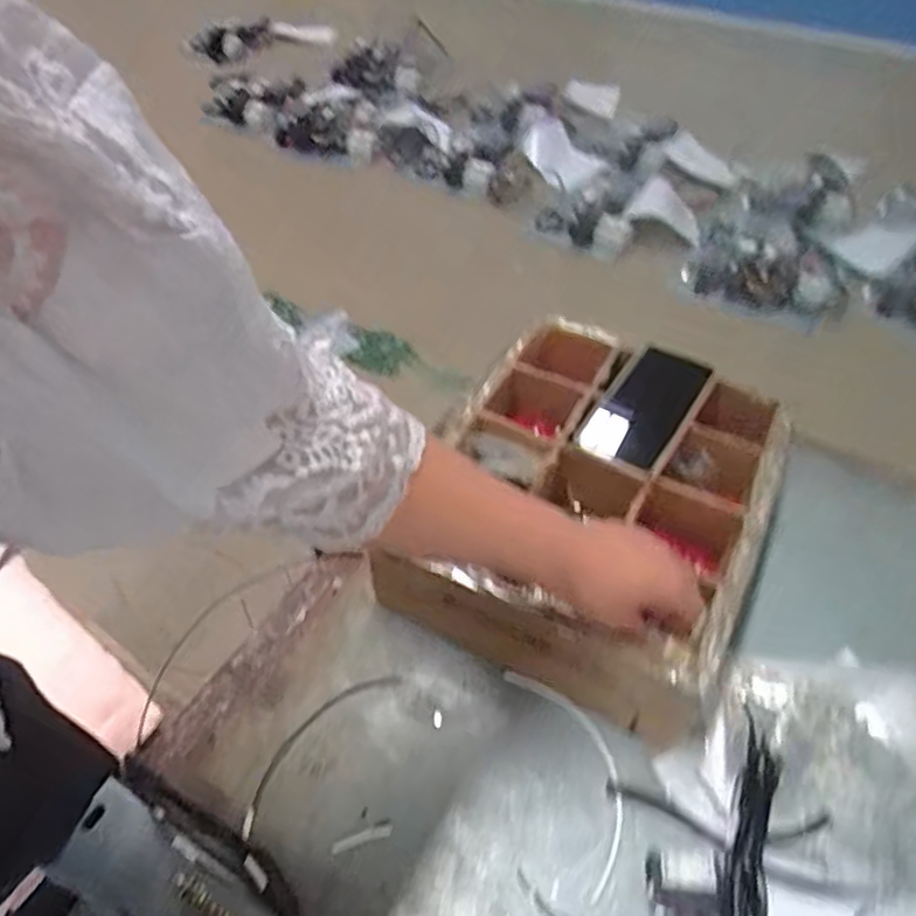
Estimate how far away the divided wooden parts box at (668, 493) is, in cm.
65.5
